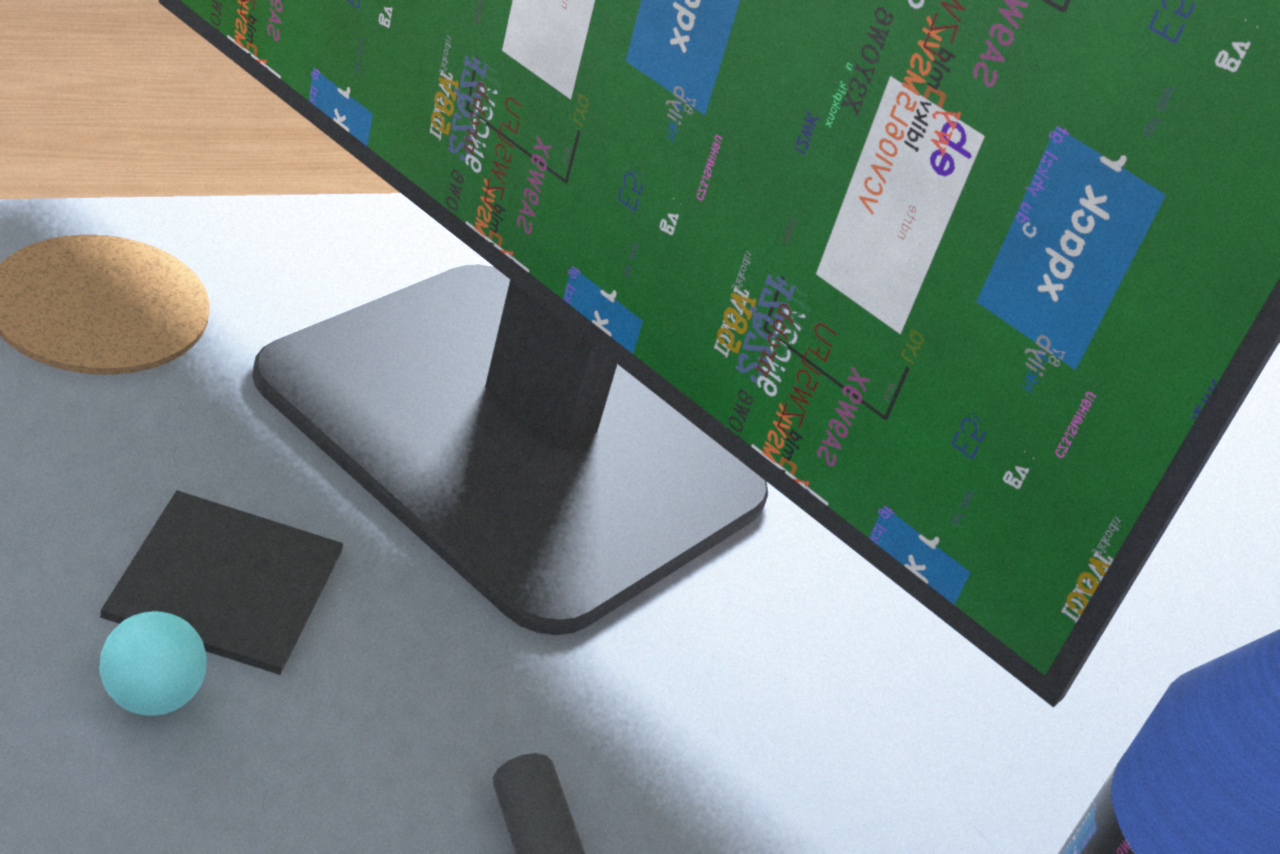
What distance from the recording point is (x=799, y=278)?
26.89 inches

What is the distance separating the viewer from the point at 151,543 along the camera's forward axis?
29.03 inches

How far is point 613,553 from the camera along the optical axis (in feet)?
2.598

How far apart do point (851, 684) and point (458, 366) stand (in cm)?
25.1

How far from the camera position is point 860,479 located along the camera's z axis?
70.0cm

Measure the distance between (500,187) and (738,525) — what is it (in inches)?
7.72

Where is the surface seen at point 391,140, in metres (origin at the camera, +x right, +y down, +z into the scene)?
(-0.117, -0.135, 0.821)

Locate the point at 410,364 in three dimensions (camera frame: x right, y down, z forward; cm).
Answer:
(-11.3, -3.1, 85.8)

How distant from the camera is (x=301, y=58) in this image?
84.5 cm

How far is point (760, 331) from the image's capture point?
707mm

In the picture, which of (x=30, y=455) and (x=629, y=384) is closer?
(x=30, y=455)

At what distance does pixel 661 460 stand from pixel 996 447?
0.770ft

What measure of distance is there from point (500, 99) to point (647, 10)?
0.101 metres

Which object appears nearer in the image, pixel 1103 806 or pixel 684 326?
pixel 1103 806

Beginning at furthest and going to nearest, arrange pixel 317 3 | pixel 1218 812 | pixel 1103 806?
1. pixel 317 3
2. pixel 1103 806
3. pixel 1218 812

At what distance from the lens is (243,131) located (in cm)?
212.1

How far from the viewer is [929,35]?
60.3 cm
